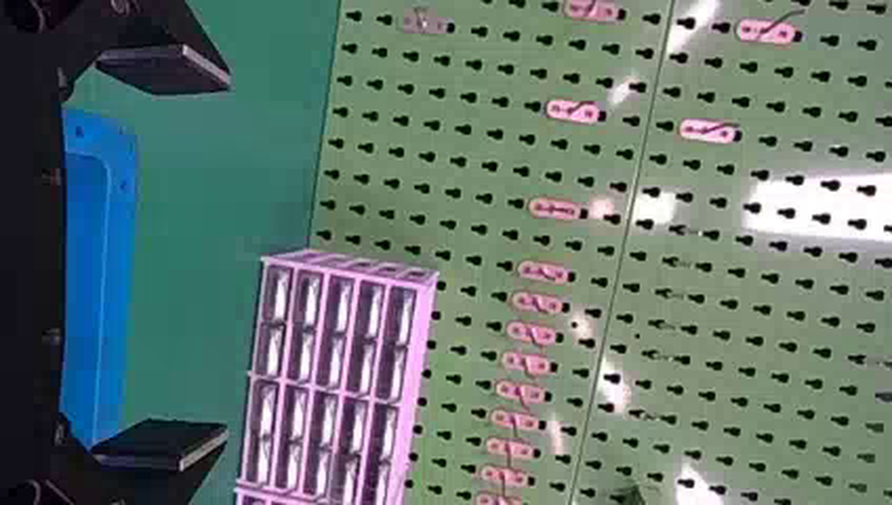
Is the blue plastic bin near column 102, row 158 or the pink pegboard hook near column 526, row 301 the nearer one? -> the blue plastic bin
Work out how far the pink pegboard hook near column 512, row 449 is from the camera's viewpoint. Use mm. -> 750 mm
